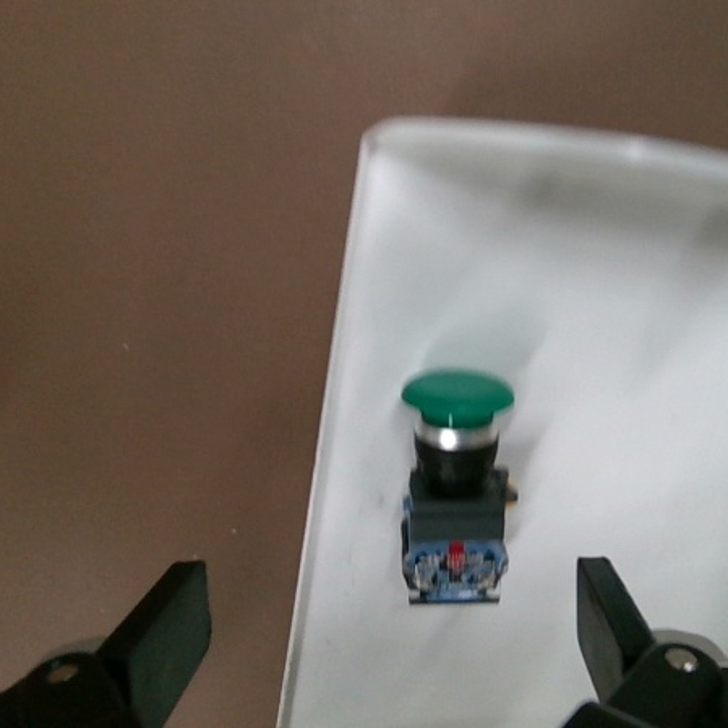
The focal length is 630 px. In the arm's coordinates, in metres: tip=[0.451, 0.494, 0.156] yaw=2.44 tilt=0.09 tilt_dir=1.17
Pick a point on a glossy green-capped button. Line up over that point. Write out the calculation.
Glossy green-capped button: at (449, 396)
Going straight down, the gripper lands at: (398, 442)
Error right in the image ≈ 0.019 m
Error up in the image ≈ 0.028 m
Image right, in the arm's axes = (cos(yaw), sin(yaw)) = (cos(2.44), sin(2.44)) = (-0.764, 0.645)
Image up, in the arm's axes = (-sin(yaw), cos(yaw)) = (-0.645, -0.764)
Move = error right × image right + error up × image up = 0.019 × (-0.764, 0.645) + 0.028 × (-0.645, -0.764) = (-0.033, -0.009) m
Target = tip + move = (0.451, 0.494) + (-0.033, -0.009) = (0.418, 0.485) m
Length of the move = √((-0.033)² + (-0.009)²) = 0.034 m
Already lined up (within 0.02 m)? 0.034 ≥ 0.02, so no
